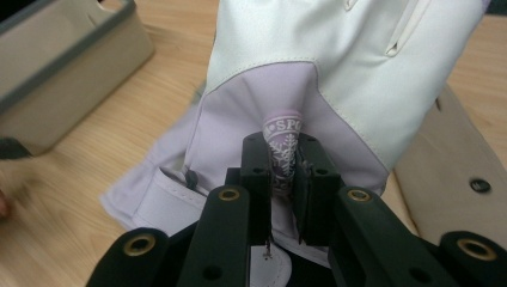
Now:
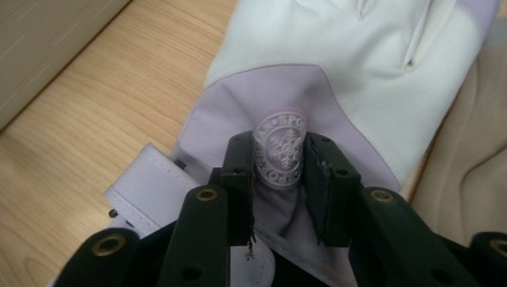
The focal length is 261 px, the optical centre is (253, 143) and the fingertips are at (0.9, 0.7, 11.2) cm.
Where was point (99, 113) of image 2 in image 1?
[108, 135]
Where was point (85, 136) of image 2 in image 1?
[100, 148]
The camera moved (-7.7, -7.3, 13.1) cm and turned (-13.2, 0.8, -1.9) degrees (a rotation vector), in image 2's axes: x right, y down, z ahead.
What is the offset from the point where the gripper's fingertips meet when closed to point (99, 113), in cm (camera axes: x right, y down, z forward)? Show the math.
Same point in image 1: (108, 135)
Lens distortion: small
Corrected for the turn = (108, 135) rotated by (13.2, -0.8, 1.9) degrees = (99, 68)
Parallax in y = 68 - 113 = -45 px
Pixels from centre = 68 - 143 = -75 px
Depth = (focal length × move down - pixels from centre × move ahead) / parallax = (261 × (-7.3) - (-75) × 13.1) / (-45) = (-1905.3 - (-982.5)) / (-45) = -922.8 / (-45) = 20.5 cm
Right of the camera = (x - centre x) × depth / focal length = (99 - 253) × 20.5 / 261 = -12.1 cm
Down from the camera = (y - centre y) × depth / focal length = (113 - 143) × 20.5 / 261 = -2.4 cm
Offset = (right, down, depth) - fingertips = (-12.1, -2.4, 20.5) - (0.9, 0.7, 11.2) = (-13.0, -3.1, 9.3) cm
Between the fingers? no
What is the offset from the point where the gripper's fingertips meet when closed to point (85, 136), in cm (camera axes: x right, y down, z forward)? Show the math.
Same point in image 1: (100, 148)
Lens distortion: small
Corrected for the turn = (100, 148) rotated by (13.2, -0.8, 1.9) degrees = (92, 81)
Parallax in y = 81 - 136 = -55 px
Pixels from centre = 81 - 143 = -62 px
Depth = (focal length × move down - pixels from centre × move ahead) / parallax = (261 × (-7.3) - (-62) × 13.1) / (-55) = (-1905.3 - (-812.2)) / (-55) = -1093.1 / (-55) = 19.9 cm
Right of the camera = (x - centre x) × depth / focal length = (85 - 253) × 19.9 / 261 = -12.8 cm
Down from the camera = (y - centre y) × depth / focal length = (136 - 143) × 19.9 / 261 = -0.5 cm
Offset = (right, down, depth) - fingertips = (-12.8, -0.5, 19.9) - (0.9, 0.7, 11.2) = (-13.7, -1.2, 8.7) cm
Between the fingers? no
